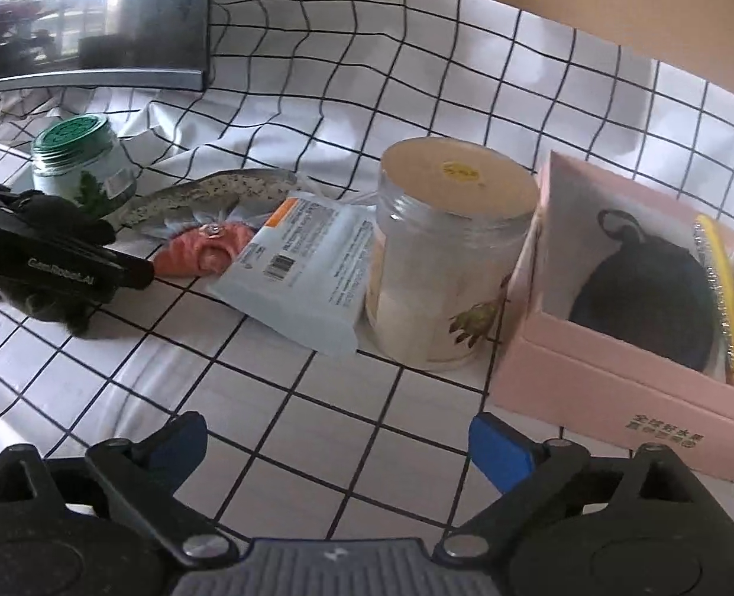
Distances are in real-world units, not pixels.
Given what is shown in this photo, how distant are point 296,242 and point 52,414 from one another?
175mm

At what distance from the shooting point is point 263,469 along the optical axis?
18.4 cm

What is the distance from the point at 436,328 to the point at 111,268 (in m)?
0.15

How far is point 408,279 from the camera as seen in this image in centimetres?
19.4

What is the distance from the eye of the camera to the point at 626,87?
0.947 ft

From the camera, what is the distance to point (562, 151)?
1.127 ft

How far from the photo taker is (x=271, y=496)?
0.17m

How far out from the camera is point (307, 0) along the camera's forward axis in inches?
12.68

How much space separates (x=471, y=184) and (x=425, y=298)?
54 mm

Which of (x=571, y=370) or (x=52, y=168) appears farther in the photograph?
(x=52, y=168)

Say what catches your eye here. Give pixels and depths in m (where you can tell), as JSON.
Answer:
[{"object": "tan lid", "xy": [454, 178], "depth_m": 0.182}, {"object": "dark round pouch", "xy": [644, 292]}, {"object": "yellow strip", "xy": [727, 298]}, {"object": "open pink box", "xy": [656, 381], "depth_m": 0.167}, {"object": "white checked tablecloth", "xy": [307, 387], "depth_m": 0.218}]

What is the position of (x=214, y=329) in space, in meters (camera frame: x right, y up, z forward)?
(-0.086, -0.017, 0.240)

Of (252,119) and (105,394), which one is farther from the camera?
(252,119)

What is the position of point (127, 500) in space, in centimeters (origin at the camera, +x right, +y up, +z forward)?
(-4.0, -3.4, 6.1)

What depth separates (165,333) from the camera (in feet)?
0.76

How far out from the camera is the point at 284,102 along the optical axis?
359mm

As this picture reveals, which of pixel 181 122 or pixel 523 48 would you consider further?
pixel 181 122

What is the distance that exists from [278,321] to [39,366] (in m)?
0.15
